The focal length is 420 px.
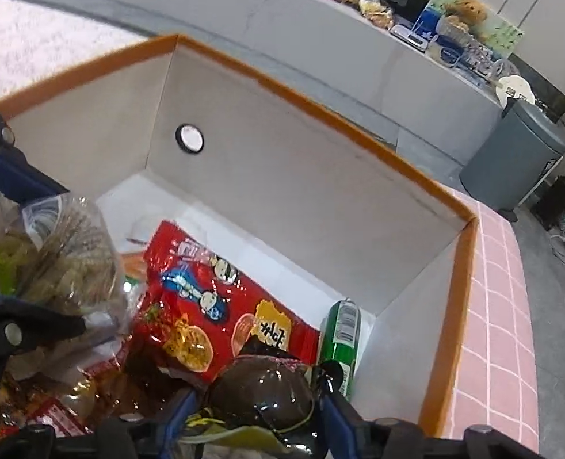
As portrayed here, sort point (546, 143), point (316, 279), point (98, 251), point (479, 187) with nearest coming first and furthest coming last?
1. point (98, 251)
2. point (316, 279)
3. point (546, 143)
4. point (479, 187)

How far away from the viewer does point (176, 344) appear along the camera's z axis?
196 millimetres

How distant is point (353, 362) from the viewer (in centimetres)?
26.0

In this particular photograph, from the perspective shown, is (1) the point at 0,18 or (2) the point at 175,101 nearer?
(2) the point at 175,101

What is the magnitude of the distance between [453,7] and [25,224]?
5.944ft

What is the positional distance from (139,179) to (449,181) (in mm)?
1421

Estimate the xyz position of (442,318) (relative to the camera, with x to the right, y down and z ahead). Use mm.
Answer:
(79, 42, 200)

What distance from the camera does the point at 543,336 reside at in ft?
3.79

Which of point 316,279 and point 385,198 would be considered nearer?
point 385,198

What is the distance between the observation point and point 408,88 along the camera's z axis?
5.084 ft

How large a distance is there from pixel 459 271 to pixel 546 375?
3.725 feet

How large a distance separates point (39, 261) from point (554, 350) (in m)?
1.43

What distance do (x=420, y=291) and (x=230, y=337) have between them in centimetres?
11.8

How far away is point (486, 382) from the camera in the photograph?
0.33m

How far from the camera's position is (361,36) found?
4.871 ft

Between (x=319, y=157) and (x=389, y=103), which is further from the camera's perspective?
(x=389, y=103)

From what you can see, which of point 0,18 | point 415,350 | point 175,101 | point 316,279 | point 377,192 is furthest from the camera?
point 0,18

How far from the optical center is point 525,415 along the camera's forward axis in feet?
1.05

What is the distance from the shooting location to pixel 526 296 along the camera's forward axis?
451 millimetres

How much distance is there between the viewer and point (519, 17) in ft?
4.74

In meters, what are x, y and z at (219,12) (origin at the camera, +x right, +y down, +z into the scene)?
(-0.235, -0.877, 1.561)

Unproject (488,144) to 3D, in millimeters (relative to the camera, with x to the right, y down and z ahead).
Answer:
(763, -341, 1464)

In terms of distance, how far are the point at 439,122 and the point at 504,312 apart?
4.390 feet
